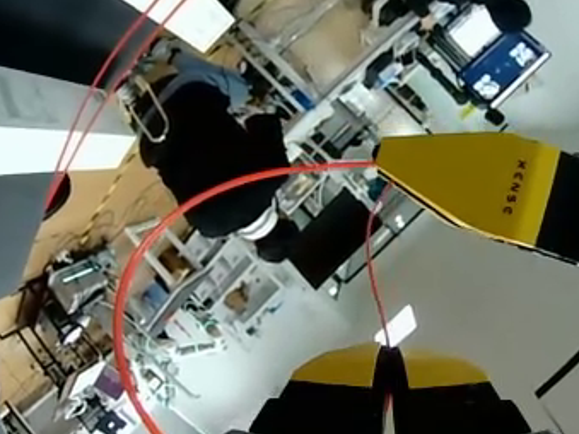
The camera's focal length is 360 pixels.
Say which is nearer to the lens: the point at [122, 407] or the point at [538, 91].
the point at [538, 91]

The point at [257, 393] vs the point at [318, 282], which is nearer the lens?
the point at [318, 282]

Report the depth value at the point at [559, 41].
roughly 2.40 meters

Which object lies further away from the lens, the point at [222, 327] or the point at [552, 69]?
the point at [222, 327]

